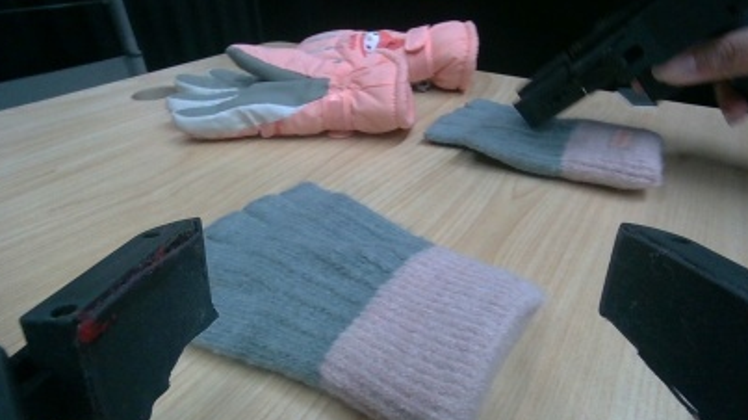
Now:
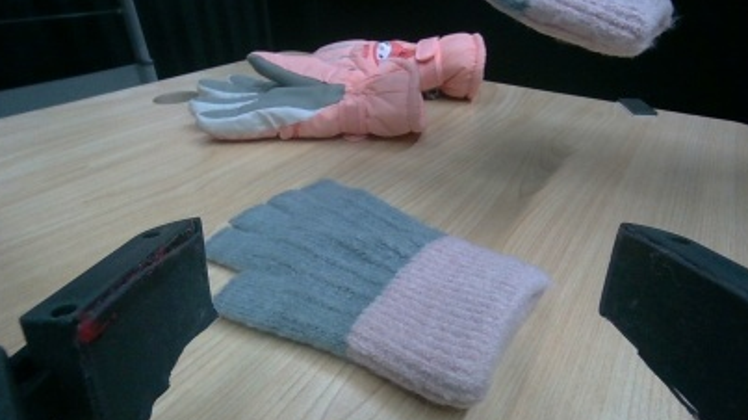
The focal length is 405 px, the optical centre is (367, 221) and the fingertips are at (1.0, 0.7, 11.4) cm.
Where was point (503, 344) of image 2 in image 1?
[491, 376]
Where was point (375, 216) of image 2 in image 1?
[358, 224]
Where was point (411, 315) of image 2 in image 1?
[390, 341]
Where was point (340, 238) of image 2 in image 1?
[318, 251]
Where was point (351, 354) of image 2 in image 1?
[325, 385]
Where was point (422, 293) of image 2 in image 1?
[404, 315]
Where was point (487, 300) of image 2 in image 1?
[474, 323]
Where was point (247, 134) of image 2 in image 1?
[227, 133]
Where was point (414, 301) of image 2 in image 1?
[395, 325]
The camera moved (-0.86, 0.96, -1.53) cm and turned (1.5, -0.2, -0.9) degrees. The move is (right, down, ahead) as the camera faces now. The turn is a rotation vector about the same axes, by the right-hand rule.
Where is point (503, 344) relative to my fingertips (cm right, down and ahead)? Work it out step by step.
Match in image 1: (491, 376)
Lens distortion: small
Without the rotation = (491, 376) rotated by (-1.5, 0.2, 0.9) degrees = (491, 390)
Disparity in y = 390 - 344 = 46 px
Pixels from centre = 390 - 221 = 169 px
Depth = (focal length * move down - pixels from centre * move ahead) / disparity = (405 * 0.96 - 169 * (-1.53)) / 46 = (388.8 - (-258.57)) / 46 = 647.37 / 46 = 14.1 cm
Right of the camera = (x - centre x) * depth / focal length = (503 - 367) * 14.1 / 405 = 4.7 cm
Down from the camera = (y - centre y) * depth / focal length = (344 - 221) * 14.1 / 405 = 4.3 cm
Offset = (right, down, depth) - fingertips = (4.7, 4.3, 14.1) - (1.0, 0.7, 11.4) = (3.7, 3.6, 2.7) cm
Between the fingers? no
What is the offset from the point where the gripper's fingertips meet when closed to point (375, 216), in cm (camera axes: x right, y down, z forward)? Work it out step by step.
Match in image 1: (358, 224)
Lens distortion: small
Without the rotation = (358, 224) rotated by (-1.5, 0.2, 0.9) degrees = (359, 234)
Disparity in y = 234 - 216 = 18 px
Pixels from centre = 234 - 221 = 13 px
Depth = (focal length * move down - pixels from centre * move ahead) / disparity = (405 * 0.96 - 13 * (-1.53)) / 18 = (388.8 - (-19.89)) / 18 = 408.69 / 18 = 22.7 cm
Right of the camera = (x - centre x) * depth / focal length = (375 - 367) * 22.7 / 405 = 0.4 cm
Down from the camera = (y - centre y) * depth / focal length = (216 - 221) * 22.7 / 405 = -0.3 cm
Offset = (right, down, depth) - fingertips = (0.4, -0.3, 22.7) - (1.0, 0.7, 11.4) = (-0.6, -1.0, 11.3) cm
Between the fingers? no
